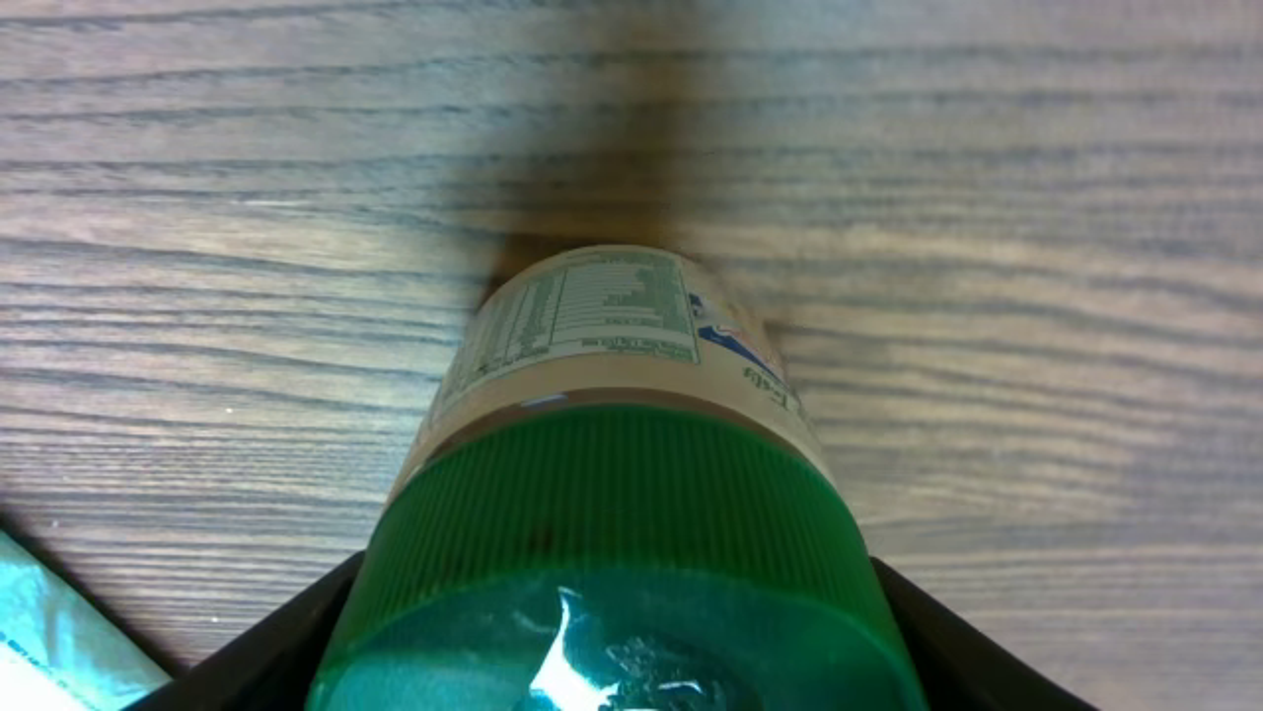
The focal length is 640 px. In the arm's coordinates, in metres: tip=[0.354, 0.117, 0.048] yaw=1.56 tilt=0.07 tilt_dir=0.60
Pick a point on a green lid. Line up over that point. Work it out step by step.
Green lid: at (616, 561)
Going straight down, the gripper lands at: (617, 397)
Gap right in the picture ~ -0.001 m
Gap up in the picture ~ 0.028 m (measured parallel to the ground, though from here the point appears below the landing spot)
Picture right, in the arm's axes = (cos(yaw), sin(yaw)) = (cos(1.56), sin(1.56)) = (0.011, 1.000)
Picture up, in the arm's axes = (-sin(yaw), cos(yaw)) = (-1.000, 0.011)
Move = gap right * picture right + gap up * picture up = -0.001 * (0.011, 1.000) + 0.028 * (-1.000, 0.011) = (-0.028, -0.001) m
Goal = tip + move = (0.354, 0.117) + (-0.028, -0.001) = (0.326, 0.116) m
Length of the move = sqrt((-0.028)**2 + (-0.001)**2) = 0.028 m
Lined up before the move (within 0.02 m)? 0.028 >= 0.02, so no
